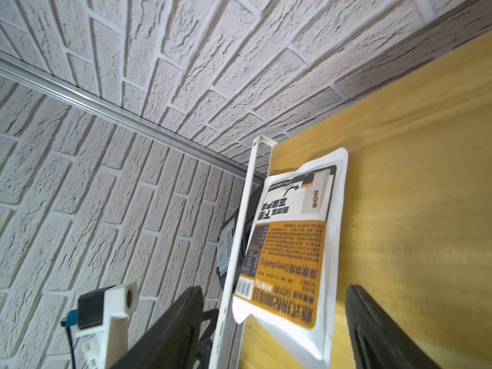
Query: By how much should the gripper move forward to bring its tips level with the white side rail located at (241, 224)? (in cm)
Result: 9.4 centimeters
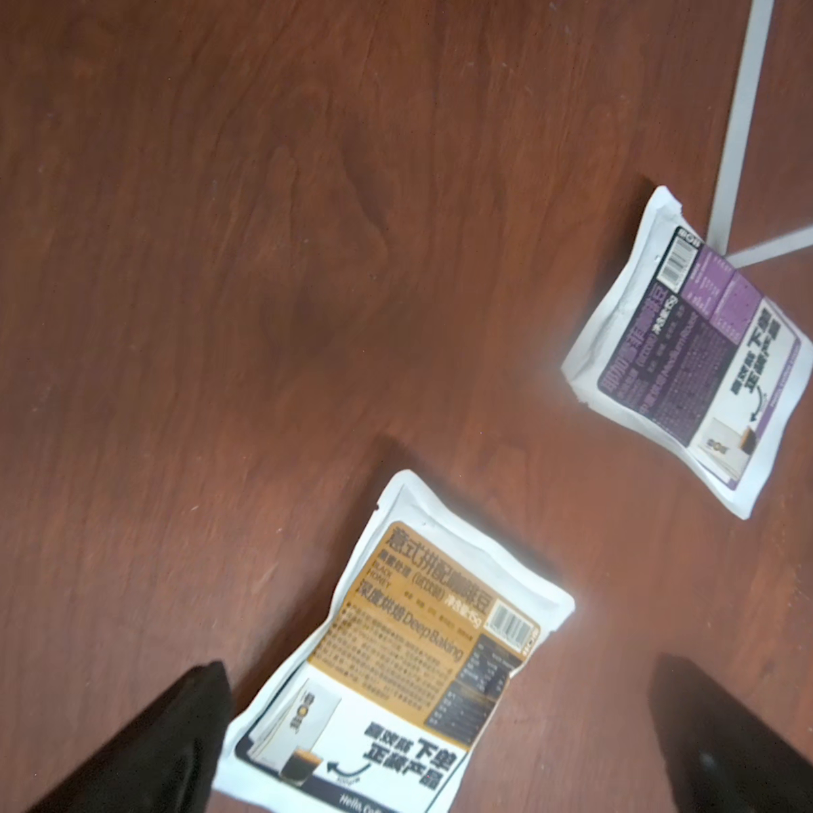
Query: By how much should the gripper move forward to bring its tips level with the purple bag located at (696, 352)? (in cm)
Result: 13.0 centimeters
